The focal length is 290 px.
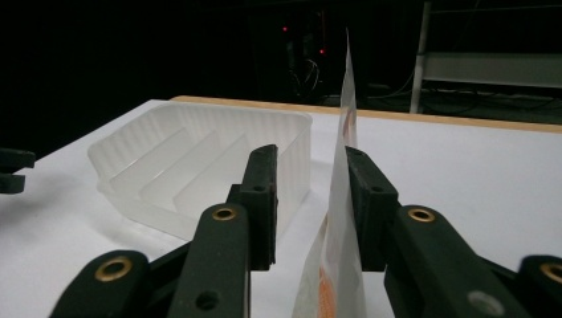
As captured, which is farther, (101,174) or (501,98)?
(501,98)

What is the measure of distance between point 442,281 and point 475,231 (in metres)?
0.260

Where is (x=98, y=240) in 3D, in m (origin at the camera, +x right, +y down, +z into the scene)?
(-0.207, 0.092, 0.327)

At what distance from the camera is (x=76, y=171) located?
467mm

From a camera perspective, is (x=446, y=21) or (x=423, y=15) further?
(x=446, y=21)

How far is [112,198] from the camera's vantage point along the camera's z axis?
12.45 inches

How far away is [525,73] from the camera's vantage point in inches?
51.79

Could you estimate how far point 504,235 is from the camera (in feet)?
0.823

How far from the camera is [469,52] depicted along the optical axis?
140.3 cm

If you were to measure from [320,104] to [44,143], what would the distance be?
5.231 feet

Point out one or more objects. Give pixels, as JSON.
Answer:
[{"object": "packet", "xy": [339, 252]}]

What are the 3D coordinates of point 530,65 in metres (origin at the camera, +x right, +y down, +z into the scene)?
(1.134, -0.426, 1.290)

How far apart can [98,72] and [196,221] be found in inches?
47.31

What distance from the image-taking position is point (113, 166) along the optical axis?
34.5cm

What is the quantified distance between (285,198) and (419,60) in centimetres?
149.1

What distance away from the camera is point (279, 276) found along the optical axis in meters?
0.253

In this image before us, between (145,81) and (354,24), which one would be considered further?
(354,24)

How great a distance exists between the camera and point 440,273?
0.051 m
